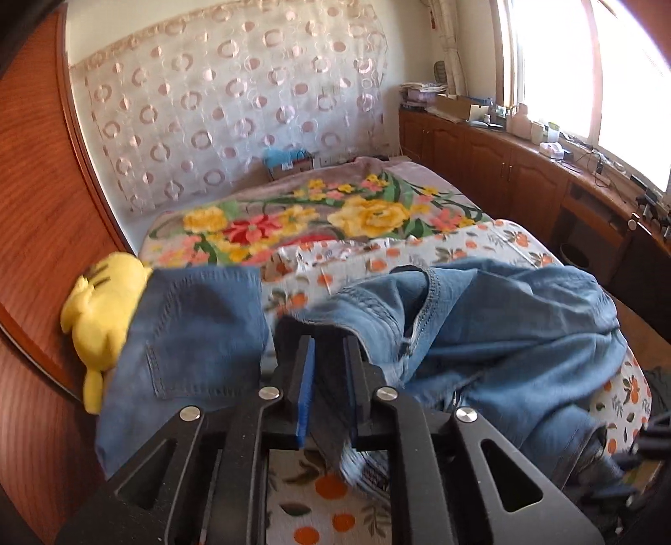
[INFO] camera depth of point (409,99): 1.6 meters
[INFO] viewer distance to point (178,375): 0.2 meters
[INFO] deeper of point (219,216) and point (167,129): point (167,129)
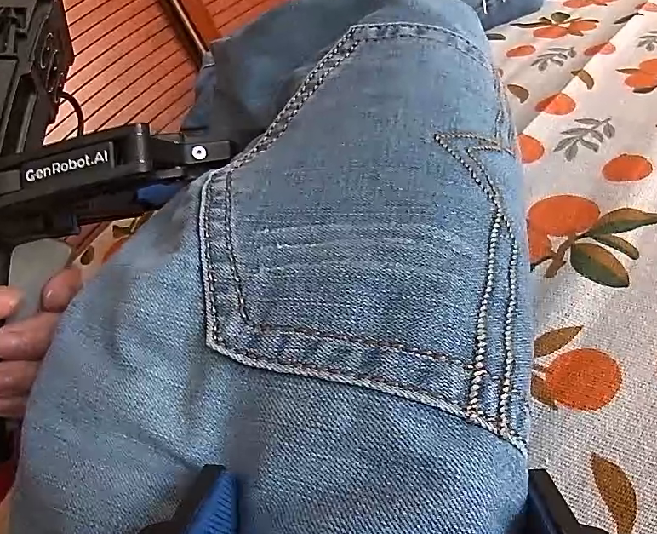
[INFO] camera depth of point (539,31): 0.4 meters
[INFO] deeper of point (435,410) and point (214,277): point (214,277)
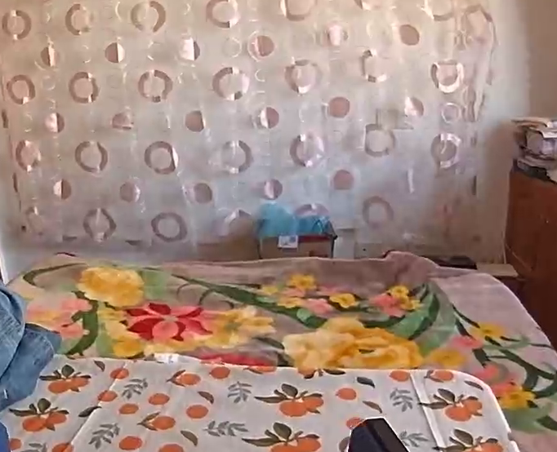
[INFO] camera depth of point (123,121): 2.1 meters
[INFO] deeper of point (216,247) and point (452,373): point (216,247)
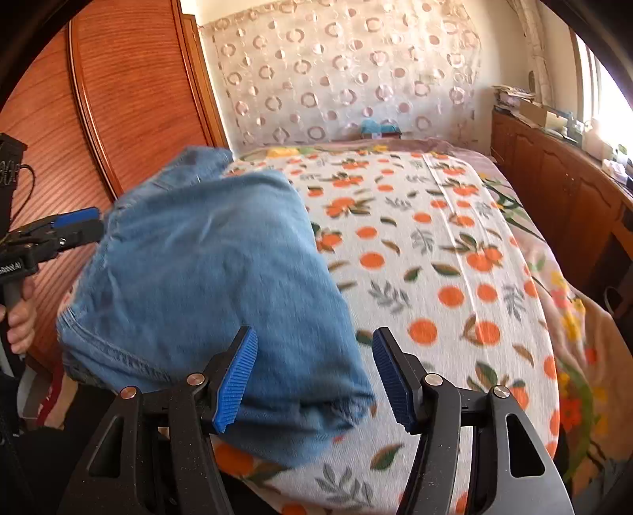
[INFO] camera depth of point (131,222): 0.3 meters
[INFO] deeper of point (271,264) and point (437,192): point (437,192)
